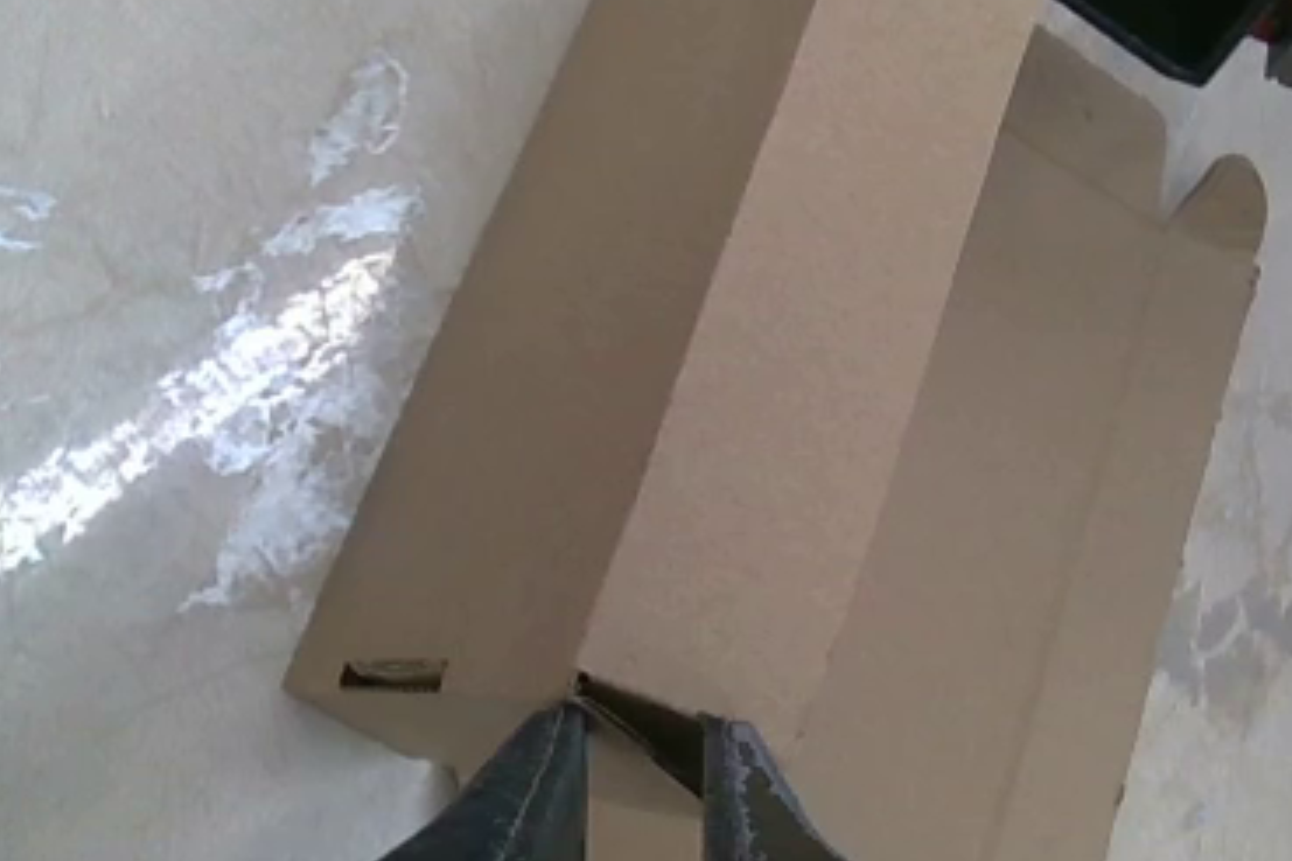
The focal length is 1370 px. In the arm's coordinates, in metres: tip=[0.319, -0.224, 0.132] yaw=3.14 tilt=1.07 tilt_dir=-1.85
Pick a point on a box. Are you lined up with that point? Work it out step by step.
Box: pixel (667, 484)
Where the gripper would land if lowered straight down: (639, 740)
Gap right in the picture ~ 0.001 m
Gap up in the picture ~ 0.027 m
Picture right, in the arm's axes = (cos(yaw), sin(yaw)) = (cos(3.14), sin(3.14)) = (-1.000, 0.002)
Picture up, in the arm's axes = (-sin(yaw), cos(yaw)) = (-0.002, -1.000)
Move = gap right * picture right + gap up * picture up = 0.001 * (-1.000, 0.002) + 0.027 * (-0.002, -1.000) = (-0.001, -0.027) m
Target = tip + move = (0.319, -0.224) + (-0.001, -0.027) = (0.318, -0.251) m
Distance to move = sqrt((-0.001)**2 + (-0.027)**2) = 0.027 m
Lined up (within 0.02 m)? 0.027 >= 0.02, so no
